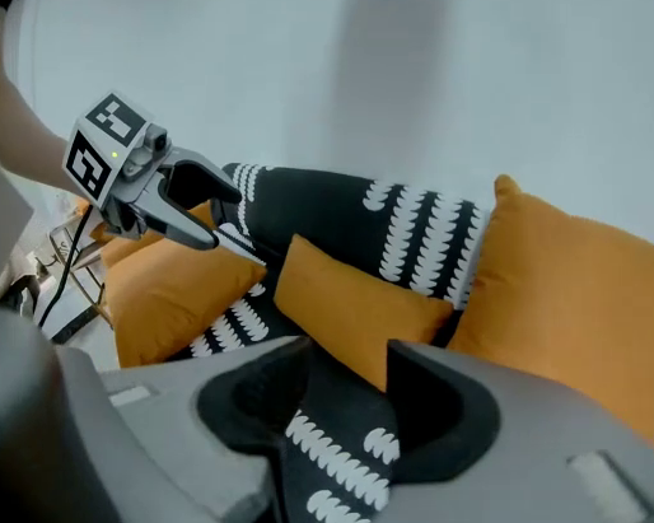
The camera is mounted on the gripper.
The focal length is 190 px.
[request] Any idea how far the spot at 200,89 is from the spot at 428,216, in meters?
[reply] About 1.208m.
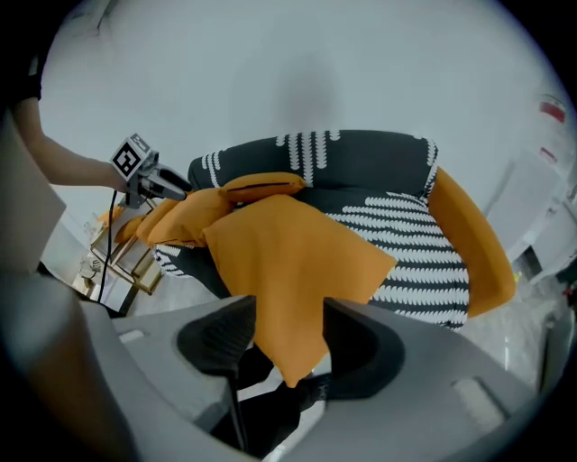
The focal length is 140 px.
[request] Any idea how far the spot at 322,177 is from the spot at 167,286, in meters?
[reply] About 1.461m.
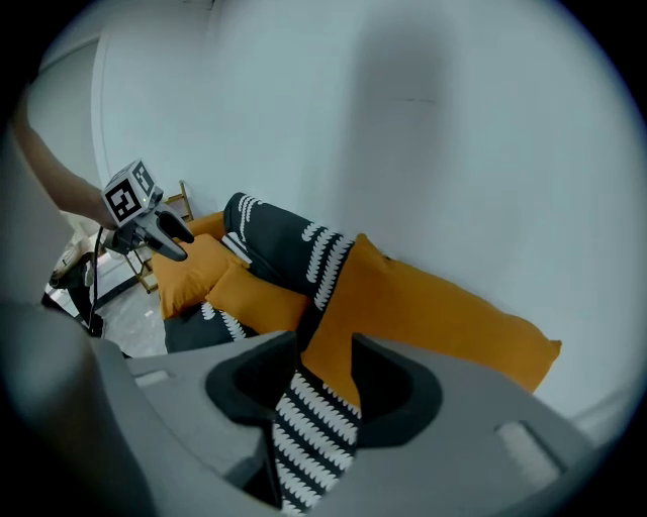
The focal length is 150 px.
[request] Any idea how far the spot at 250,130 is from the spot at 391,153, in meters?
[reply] About 0.717m.
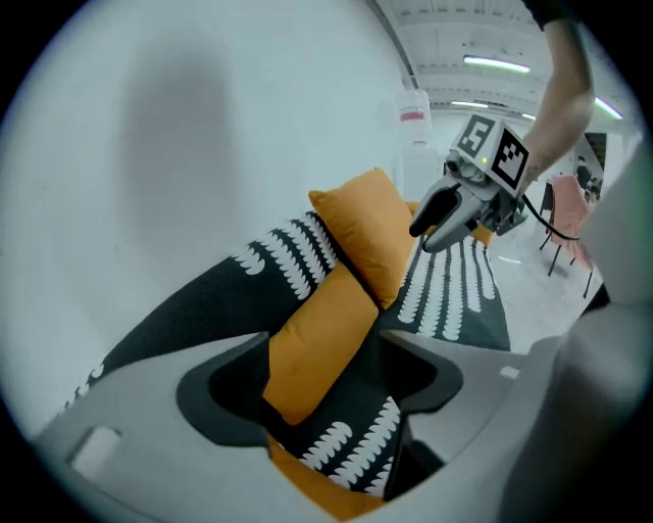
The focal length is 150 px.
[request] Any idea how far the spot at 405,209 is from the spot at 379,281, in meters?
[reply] About 0.398m.
